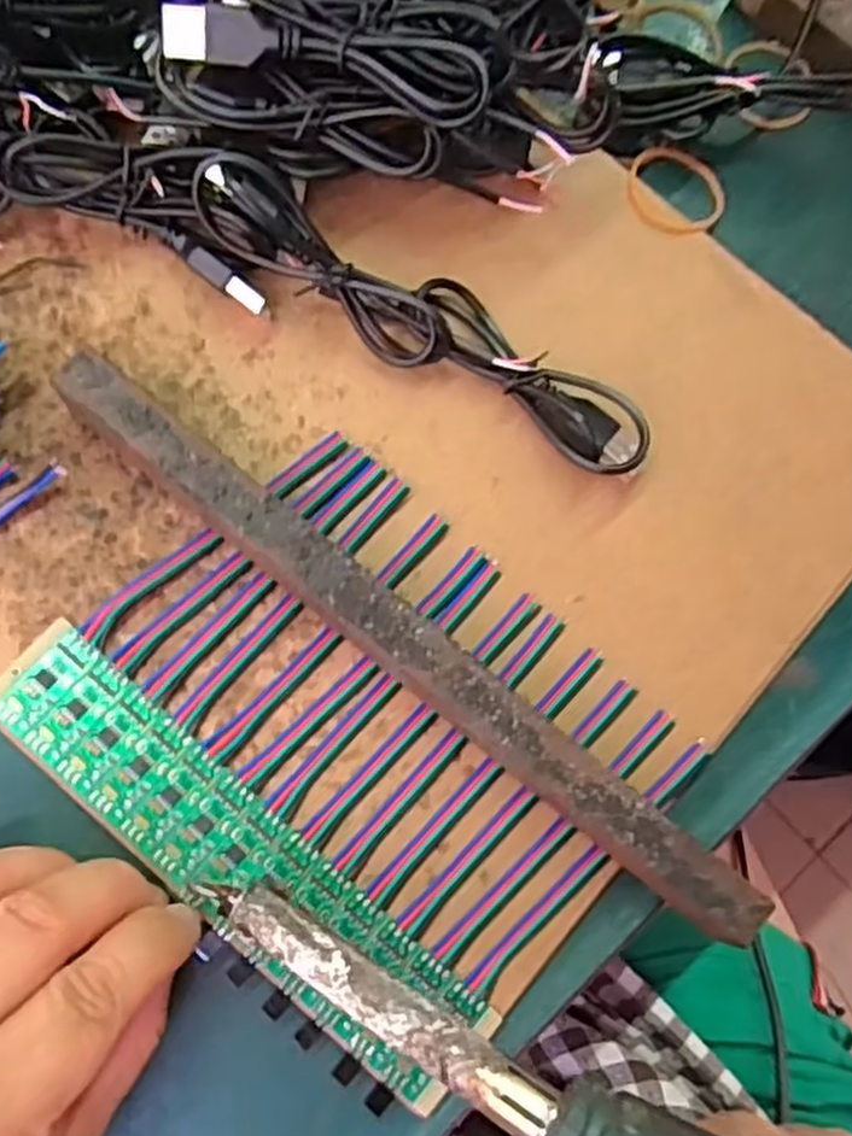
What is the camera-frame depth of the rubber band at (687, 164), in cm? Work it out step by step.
Edges: (626, 192), (724, 192)
Actual size across the view ≈ 3.2 cm
Apparent size = 724 - 626 = 98 px
Focal length ≈ 880 px
Depth = focal length * actual size / apparent size = 880 * 3.2 / 98 = 28.7 cm
